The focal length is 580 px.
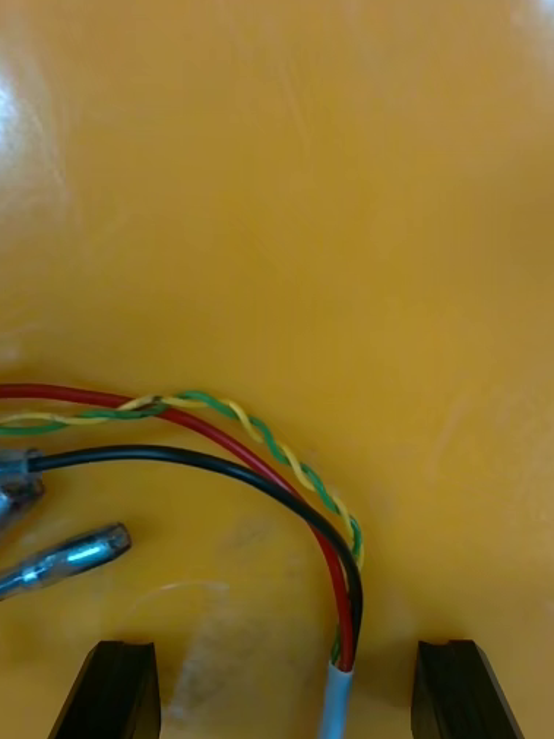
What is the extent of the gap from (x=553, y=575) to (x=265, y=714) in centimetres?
5.7

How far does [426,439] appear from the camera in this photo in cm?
8.5

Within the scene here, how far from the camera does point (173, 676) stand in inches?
4.00

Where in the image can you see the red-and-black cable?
[332,709]

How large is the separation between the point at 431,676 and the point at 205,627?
0.124ft

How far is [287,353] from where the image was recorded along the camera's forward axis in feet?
0.268

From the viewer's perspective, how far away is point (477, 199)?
0.074m

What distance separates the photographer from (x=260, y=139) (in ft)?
0.238

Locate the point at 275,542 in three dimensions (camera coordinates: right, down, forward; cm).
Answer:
(0.0, 2.8, 9.2)

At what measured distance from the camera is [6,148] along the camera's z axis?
74 mm

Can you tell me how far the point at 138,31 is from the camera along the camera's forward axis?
0.069 metres

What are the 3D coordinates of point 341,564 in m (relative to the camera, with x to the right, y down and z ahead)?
(0.010, 0.031, 0.092)

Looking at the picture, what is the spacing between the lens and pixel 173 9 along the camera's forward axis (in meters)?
0.068

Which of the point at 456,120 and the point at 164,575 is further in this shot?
the point at 164,575

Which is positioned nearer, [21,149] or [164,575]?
[21,149]

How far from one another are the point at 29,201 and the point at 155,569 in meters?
0.059

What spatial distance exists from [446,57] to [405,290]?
0.093ft
